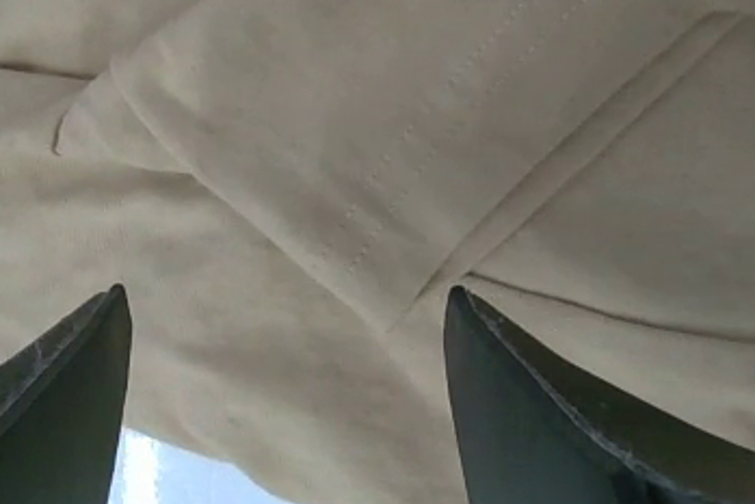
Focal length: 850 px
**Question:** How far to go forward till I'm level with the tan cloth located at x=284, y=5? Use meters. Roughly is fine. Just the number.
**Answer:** 0.08

